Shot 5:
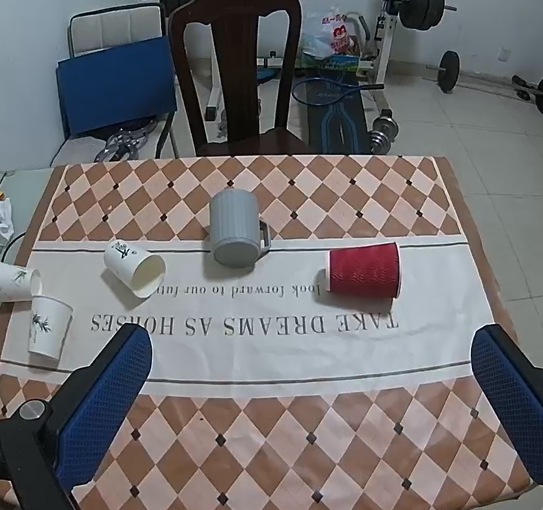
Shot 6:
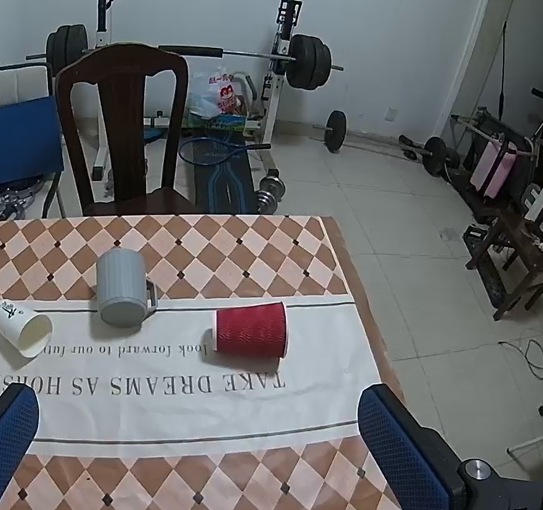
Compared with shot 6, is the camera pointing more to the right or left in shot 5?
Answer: left
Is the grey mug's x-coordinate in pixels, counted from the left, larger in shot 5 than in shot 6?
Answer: yes
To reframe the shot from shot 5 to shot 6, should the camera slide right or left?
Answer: right
